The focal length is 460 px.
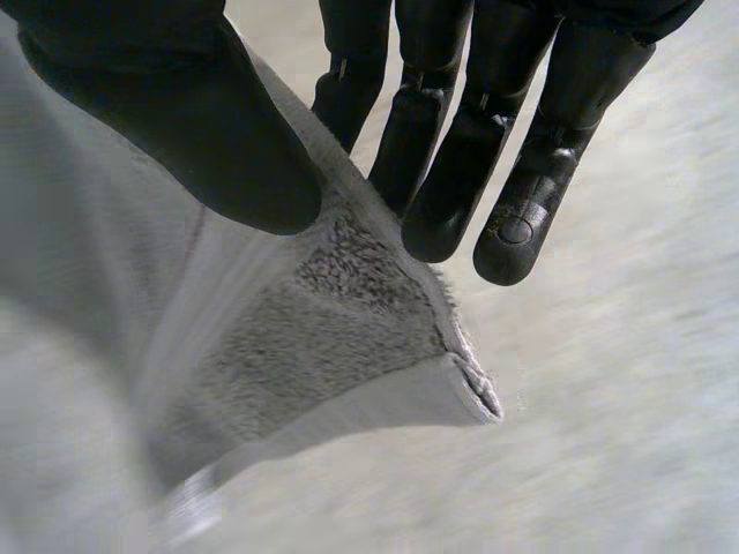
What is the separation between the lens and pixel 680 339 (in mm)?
554

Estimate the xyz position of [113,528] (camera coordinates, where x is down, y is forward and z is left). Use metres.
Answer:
(0.281, 0.496, 0.277)

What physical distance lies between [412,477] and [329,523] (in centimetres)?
10.7

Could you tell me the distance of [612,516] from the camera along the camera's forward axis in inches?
20.47

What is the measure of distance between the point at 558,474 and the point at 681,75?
1.839 feet

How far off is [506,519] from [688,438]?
240mm

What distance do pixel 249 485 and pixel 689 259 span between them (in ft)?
1.99

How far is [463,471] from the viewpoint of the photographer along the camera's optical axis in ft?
1.73

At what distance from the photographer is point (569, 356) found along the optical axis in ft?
1.81

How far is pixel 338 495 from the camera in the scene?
51.9 centimetres

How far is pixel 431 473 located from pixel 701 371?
35.3 centimetres

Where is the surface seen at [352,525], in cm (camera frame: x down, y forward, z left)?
(28.7, 51.3, 1.4)

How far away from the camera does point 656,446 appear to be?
535 mm

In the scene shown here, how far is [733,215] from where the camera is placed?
590mm

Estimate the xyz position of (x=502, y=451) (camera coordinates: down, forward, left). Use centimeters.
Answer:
(21.0, 53.3, -16.2)

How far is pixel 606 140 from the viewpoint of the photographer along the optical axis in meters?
0.60

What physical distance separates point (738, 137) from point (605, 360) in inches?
14.35

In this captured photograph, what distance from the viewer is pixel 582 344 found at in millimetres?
555
